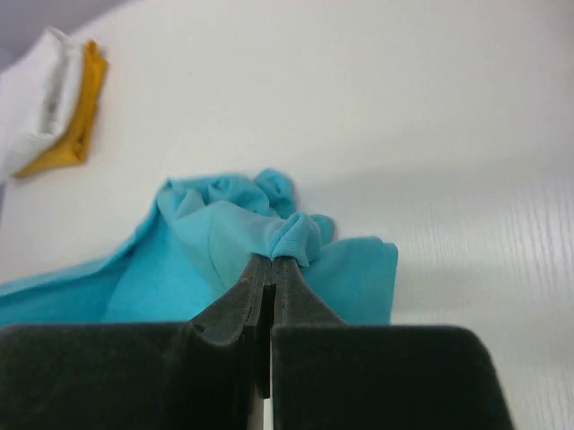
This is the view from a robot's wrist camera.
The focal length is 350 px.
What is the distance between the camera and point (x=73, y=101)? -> 21 inches
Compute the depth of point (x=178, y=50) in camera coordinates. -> 20 inches
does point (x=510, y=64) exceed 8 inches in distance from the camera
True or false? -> True
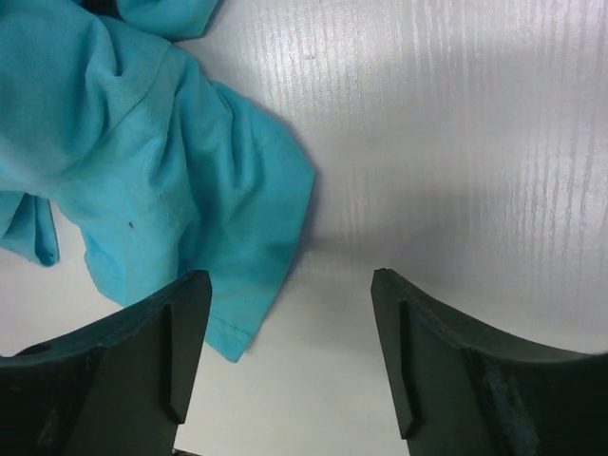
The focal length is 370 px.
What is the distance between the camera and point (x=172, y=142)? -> 5 inches
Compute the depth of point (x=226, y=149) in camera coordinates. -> 6 inches
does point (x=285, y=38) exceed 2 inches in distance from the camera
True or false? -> True
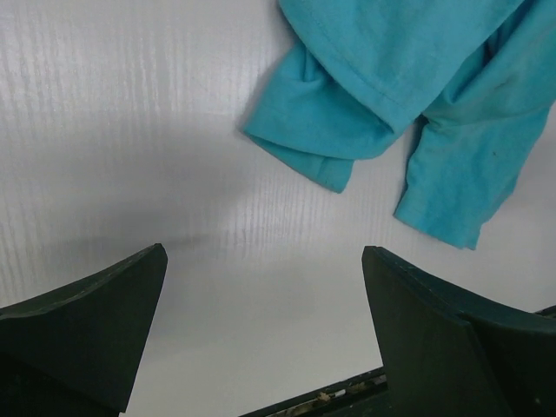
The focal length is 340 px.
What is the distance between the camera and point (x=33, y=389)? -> 3 inches
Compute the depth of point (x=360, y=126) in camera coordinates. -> 8 inches
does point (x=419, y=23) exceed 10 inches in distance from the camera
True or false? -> False
